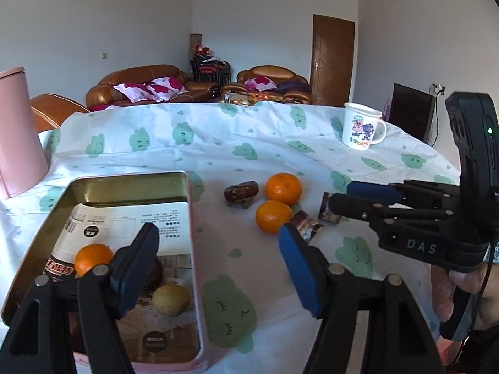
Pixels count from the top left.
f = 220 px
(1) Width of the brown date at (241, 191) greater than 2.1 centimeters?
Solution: Yes.
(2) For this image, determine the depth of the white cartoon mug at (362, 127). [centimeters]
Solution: The camera is separated from the white cartoon mug at (362, 127) by 40.5 centimeters.
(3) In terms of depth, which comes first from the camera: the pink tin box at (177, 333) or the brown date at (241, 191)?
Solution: Comparing the pink tin box at (177, 333) with the brown date at (241, 191), the nearer to the camera is the pink tin box.
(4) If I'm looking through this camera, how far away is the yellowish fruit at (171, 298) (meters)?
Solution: The yellowish fruit at (171, 298) has a depth from the camera of 0.130 meters.
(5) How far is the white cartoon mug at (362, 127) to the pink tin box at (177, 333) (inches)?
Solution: As the crow flies, the white cartoon mug at (362, 127) to the pink tin box at (177, 333) is 19.8 inches.
